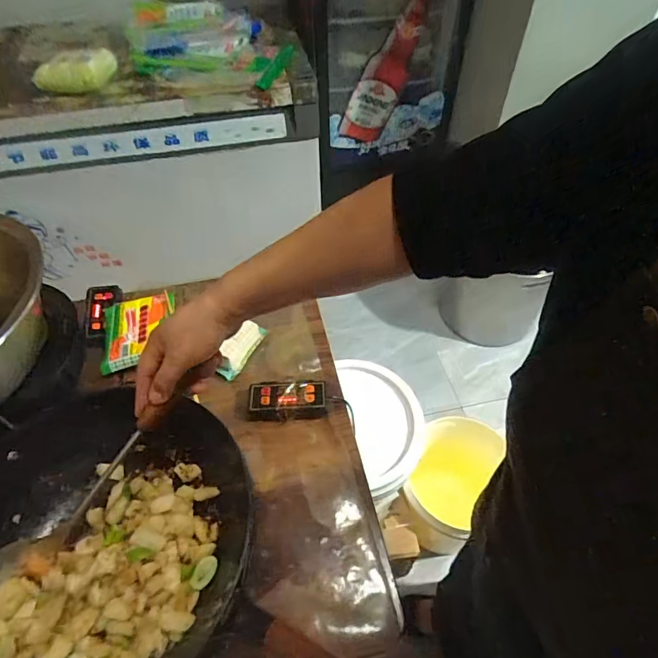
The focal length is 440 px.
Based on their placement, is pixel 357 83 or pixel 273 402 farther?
pixel 357 83

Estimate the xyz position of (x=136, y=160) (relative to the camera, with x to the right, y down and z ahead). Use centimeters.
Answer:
(-61.3, -53.8, 140.7)

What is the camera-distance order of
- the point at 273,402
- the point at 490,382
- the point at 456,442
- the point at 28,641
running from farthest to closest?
the point at 490,382 > the point at 456,442 > the point at 273,402 > the point at 28,641

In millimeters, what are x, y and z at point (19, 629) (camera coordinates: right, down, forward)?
(-303, 293, 432)

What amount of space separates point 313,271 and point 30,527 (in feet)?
1.52

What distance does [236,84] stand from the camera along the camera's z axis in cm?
133.8

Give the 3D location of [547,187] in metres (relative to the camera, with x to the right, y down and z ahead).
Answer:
(0.180, -0.116, 0.363)

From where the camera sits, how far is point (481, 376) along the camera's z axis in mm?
1700

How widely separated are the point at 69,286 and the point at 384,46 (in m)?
1.52

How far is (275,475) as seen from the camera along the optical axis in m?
0.66

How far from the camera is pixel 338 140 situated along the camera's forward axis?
6.140 feet

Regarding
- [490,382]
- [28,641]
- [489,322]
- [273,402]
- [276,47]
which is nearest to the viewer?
[28,641]

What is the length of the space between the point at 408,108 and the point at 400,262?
170.5 centimetres

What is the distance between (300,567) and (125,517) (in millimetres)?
231

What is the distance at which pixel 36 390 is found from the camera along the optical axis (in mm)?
690

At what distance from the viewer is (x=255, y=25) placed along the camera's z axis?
4.826 ft

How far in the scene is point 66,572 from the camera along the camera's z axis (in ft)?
1.51

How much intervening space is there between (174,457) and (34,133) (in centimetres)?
116.8

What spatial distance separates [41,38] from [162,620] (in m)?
1.90

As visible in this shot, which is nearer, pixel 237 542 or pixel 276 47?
pixel 237 542

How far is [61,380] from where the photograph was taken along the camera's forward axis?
0.72 metres

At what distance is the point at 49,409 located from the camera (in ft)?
2.29

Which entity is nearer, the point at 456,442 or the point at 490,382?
the point at 456,442
